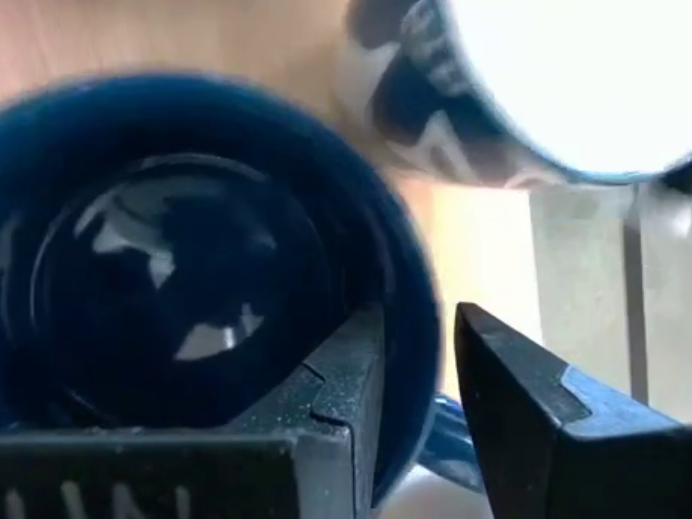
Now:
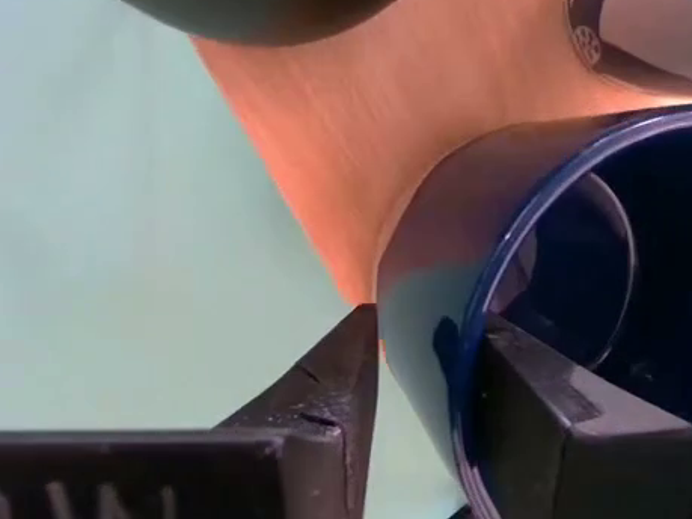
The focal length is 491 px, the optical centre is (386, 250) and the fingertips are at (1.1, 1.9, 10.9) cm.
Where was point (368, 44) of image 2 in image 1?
[122, 15]
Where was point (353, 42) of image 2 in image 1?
[106, 7]
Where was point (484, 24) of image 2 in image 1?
[247, 46]
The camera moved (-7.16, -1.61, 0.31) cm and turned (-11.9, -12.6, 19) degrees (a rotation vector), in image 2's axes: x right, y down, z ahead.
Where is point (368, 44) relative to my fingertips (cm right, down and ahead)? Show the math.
Match in image 1: (122, 15)
Lens distortion: small
Without the rotation = (122, 15) rotated by (11.9, 12.6, -19) degrees = (152, -3)
Shift in x = 152 - 368 = -216 px
Pixels from centre = 152 - 386 = -234 px
Depth = (focal length * move right - pixels from centre * move ahead) / shift = (491 * (-7.16) - (-234) * 0.31) / (-216) = (-3515.56 - (-72.54)) / (-216) = -3443.02 / (-216) = 15.9 cm
Right of the camera = (x - centre x) * depth / focal length = (368 - 386) * 15.9 / 491 = -0.6 cm
Down from the camera = (y - centre y) * depth / focal length = (44 - 250) * 15.9 / 491 = -6.7 cm
Offset = (right, down, depth) - fingertips = (-0.6, -6.7, 15.9) - (1.1, 1.9, 10.9) = (-1.7, -8.6, 5.0) cm
Between the fingers? no
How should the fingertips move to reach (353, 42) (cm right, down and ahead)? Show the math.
Match in image 1: (106, 7)
Lens distortion: small
Without the rotation = (106, 7) rotated by (11.9, 12.6, -19) degrees = (136, -4)
Shift in x = 136 - 353 = -217 px
Pixels from centre = 136 - 386 = -250 px
Depth = (focal length * move right - pixels from centre * move ahead) / shift = (491 * (-7.16) - (-250) * 0.31) / (-217) = (-3515.56 - (-77.5)) / (-217) = -3438.06 / (-217) = 15.8 cm
Right of the camera = (x - centre x) * depth / focal length = (353 - 386) * 15.8 / 491 = -1.1 cm
Down from the camera = (y - centre y) * depth / focal length = (42 - 250) * 15.8 / 491 = -6.7 cm
Offset = (right, down, depth) - fingertips = (-1.1, -6.7, 15.8) - (1.1, 1.9, 10.9) = (-2.2, -8.6, 4.9) cm
Between the fingers? no
